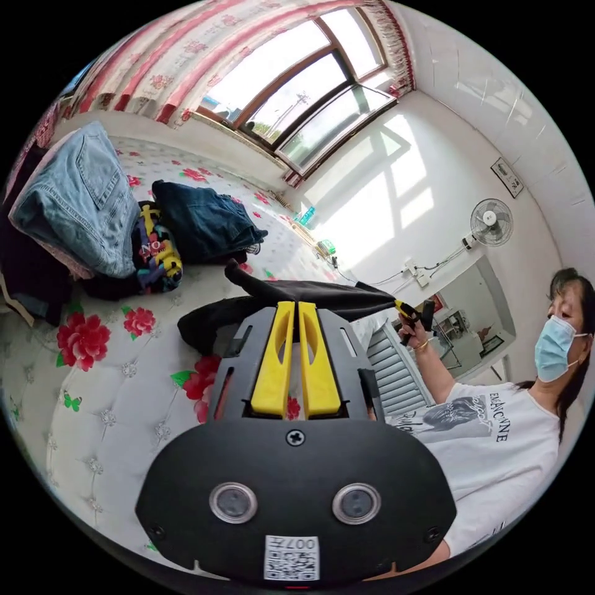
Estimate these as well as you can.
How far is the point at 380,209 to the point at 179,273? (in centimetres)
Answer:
I'd say 190.2 cm.
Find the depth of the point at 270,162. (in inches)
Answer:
Close to 59.2 in.
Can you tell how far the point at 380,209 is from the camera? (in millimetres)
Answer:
Maybe 1581 mm.
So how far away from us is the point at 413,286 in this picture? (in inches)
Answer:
Its depth is about 64.0 in.
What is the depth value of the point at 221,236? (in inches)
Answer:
It's 18.6 in away.
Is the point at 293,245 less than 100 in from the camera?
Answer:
Yes.
